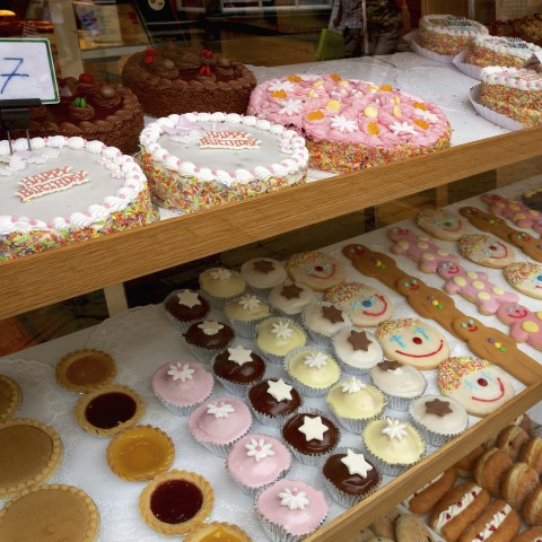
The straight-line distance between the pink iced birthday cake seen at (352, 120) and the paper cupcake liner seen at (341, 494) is 41 cm.
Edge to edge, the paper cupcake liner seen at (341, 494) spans 6 cm.
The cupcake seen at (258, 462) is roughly 7 cm across.
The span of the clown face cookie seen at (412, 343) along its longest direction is 10 cm.
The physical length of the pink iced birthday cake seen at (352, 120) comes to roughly 23 cm.
